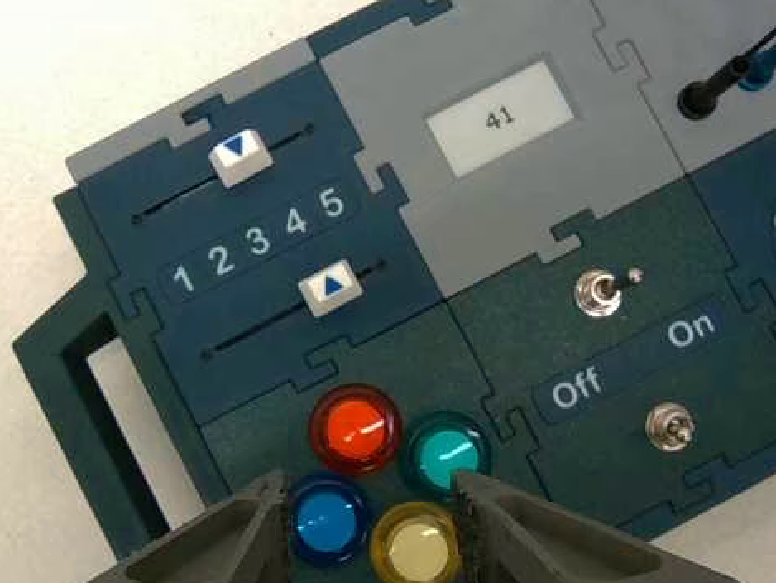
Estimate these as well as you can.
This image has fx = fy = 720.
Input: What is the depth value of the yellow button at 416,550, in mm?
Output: Estimated at 247 mm.
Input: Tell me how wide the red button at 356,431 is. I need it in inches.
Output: Probably around 1.3 in.
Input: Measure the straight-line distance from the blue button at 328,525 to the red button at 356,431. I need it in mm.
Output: Around 34 mm.
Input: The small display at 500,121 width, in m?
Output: It's about 0.025 m across.
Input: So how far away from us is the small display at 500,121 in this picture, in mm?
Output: Depth: 262 mm.
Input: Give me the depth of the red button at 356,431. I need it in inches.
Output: About 9.8 in.
